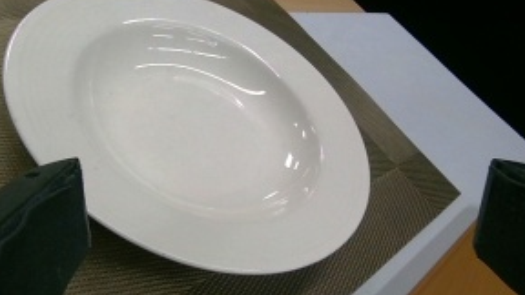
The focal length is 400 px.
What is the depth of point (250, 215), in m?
0.211
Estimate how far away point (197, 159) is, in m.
0.234
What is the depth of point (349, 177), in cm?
24.2
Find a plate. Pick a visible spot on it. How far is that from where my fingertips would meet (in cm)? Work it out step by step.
Where the fingertips would meet: at (273, 172), depth ≈ 11.2 cm
Plate: at (190, 121), depth ≈ 25.2 cm
Ahead = object depth - fingertip depth = 25.2 - 11.2 = 14.0 cm
Right of the fingertips ≈ -4.1 cm
Down from the fingertips ≈ -3.0 cm
Straight-line distance = √(ahead² + right² + down²) = √(14.0² + (-4.1)² + (-3.0)²) = 14.9 cm
